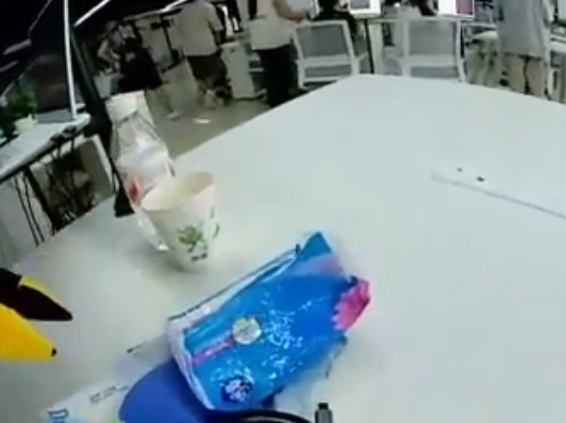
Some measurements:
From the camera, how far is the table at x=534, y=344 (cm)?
about 19.6 cm

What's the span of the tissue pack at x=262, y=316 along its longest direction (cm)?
about 13.3 cm

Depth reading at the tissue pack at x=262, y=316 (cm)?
about 24.4 cm

